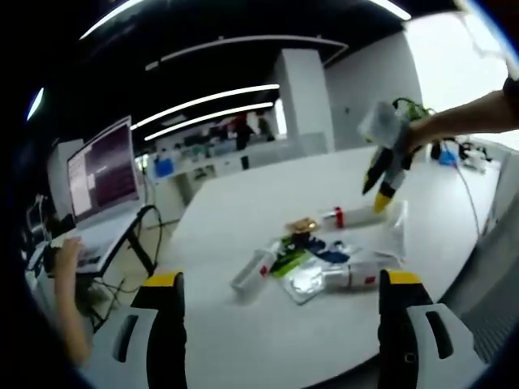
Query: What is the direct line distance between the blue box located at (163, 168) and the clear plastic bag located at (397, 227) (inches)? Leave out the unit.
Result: 116
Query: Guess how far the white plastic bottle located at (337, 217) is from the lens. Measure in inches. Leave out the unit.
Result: 13
